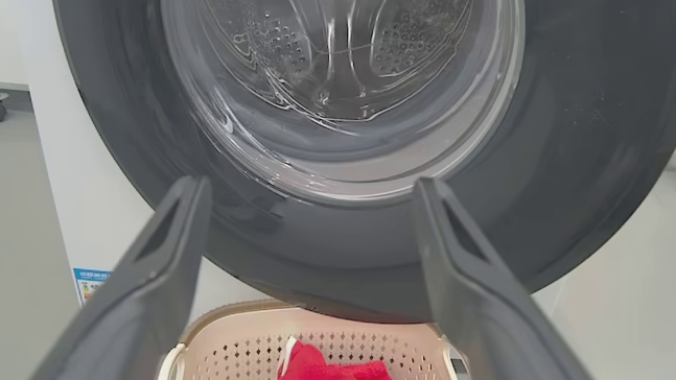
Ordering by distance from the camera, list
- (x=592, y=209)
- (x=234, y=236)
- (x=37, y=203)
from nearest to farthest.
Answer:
(x=592, y=209), (x=234, y=236), (x=37, y=203)

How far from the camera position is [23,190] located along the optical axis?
0.844 m

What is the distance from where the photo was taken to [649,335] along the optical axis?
0.780 m

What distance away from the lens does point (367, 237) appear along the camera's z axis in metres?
0.388

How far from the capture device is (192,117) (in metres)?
0.443

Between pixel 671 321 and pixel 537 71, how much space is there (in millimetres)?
689

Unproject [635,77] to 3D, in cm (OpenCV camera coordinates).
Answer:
(15.8, -6.0, 26.9)

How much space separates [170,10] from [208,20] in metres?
0.032

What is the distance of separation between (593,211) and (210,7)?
33.1cm

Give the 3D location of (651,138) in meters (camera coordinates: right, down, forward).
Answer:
(0.168, -0.028, 0.276)

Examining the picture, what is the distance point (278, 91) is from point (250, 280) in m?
0.175

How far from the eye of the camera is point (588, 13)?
27.0 cm

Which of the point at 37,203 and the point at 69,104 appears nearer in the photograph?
the point at 69,104

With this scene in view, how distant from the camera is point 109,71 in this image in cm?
41.1

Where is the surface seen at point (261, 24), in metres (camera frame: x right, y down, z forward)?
(-0.066, -0.146, 0.440)

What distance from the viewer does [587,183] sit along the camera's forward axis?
30.4 centimetres

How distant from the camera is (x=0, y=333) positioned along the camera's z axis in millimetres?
597

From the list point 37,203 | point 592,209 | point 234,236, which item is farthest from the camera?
point 37,203

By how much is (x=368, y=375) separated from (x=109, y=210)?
11.90 inches

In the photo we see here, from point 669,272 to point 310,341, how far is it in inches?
26.52

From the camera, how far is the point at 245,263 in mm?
419

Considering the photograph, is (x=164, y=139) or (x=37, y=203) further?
(x=37, y=203)

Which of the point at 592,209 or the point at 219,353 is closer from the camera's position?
the point at 592,209
